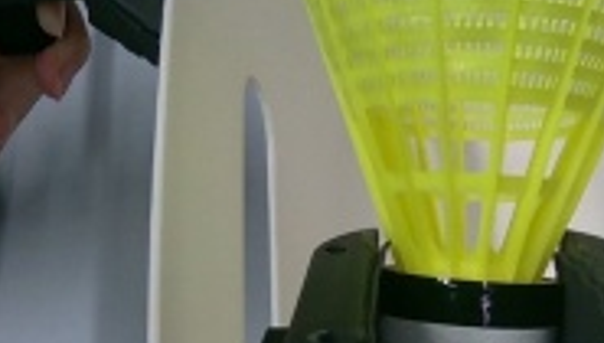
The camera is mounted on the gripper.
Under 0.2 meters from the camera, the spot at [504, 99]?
yes
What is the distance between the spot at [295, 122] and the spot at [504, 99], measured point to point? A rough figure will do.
about 0.14 meters
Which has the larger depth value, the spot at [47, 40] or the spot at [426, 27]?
the spot at [47, 40]
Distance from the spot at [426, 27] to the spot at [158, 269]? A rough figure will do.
about 0.07 meters
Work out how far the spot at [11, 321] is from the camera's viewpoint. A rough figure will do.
about 0.30 meters
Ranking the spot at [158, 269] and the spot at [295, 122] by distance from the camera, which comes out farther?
the spot at [295, 122]
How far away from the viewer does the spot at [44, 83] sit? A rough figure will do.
about 0.24 meters
